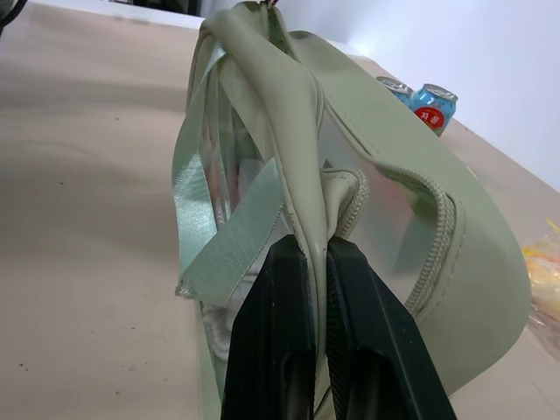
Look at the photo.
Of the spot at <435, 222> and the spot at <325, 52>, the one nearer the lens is the spot at <435, 222>.
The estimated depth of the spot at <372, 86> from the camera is 158 millimetres.
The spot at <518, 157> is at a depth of 607 millimetres.
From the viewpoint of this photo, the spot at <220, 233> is 121 millimetres away.
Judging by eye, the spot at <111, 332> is 201 millimetres from the camera.
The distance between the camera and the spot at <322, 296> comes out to 76 millimetres.
